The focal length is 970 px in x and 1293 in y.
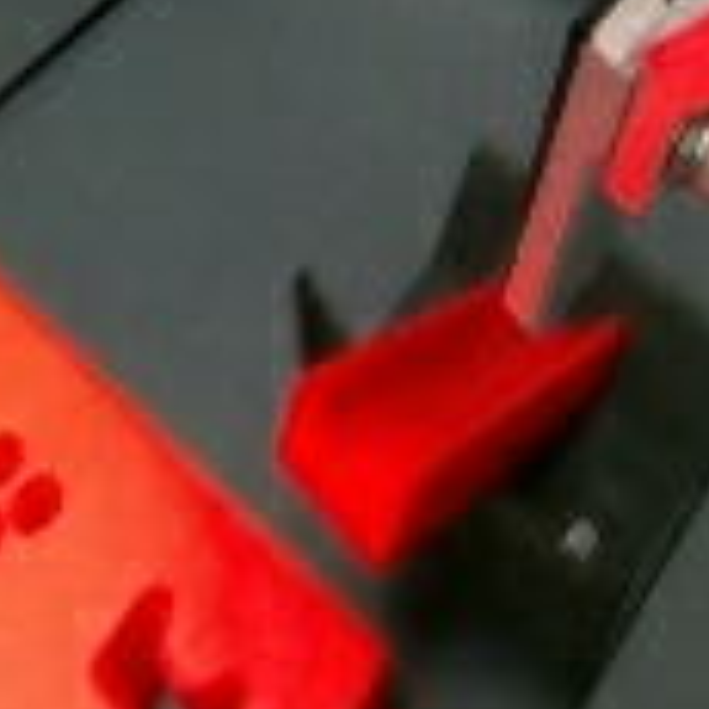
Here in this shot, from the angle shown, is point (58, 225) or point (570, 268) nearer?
point (570, 268)

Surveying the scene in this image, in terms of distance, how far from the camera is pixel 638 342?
36.2 centimetres

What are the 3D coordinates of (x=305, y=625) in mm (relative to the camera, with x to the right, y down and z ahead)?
(-15, 60, 293)

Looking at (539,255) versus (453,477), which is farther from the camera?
(453,477)

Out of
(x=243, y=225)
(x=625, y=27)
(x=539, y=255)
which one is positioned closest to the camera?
(x=625, y=27)

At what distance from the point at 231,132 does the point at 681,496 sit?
0.224m

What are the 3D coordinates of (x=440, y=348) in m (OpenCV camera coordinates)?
(0.026, -0.002, 0.304)

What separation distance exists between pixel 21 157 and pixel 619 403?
10.90 inches

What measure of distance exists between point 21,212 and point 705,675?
30.8 centimetres

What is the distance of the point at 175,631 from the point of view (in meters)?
0.293

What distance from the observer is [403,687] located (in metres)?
0.336

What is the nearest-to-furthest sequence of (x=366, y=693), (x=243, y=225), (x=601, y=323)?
(x=366, y=693)
(x=601, y=323)
(x=243, y=225)

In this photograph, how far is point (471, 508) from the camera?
1.011ft

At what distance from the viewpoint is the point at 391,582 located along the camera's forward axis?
35.1cm

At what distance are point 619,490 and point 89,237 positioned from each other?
0.762ft

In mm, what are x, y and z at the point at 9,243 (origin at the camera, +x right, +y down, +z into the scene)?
(-155, -37, 420)

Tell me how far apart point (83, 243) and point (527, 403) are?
21.6 cm

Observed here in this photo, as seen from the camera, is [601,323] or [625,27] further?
[601,323]

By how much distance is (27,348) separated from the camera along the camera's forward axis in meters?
0.336

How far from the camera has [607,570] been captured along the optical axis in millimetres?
343

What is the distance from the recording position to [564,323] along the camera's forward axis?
371 millimetres

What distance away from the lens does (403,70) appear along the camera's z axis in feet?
1.500
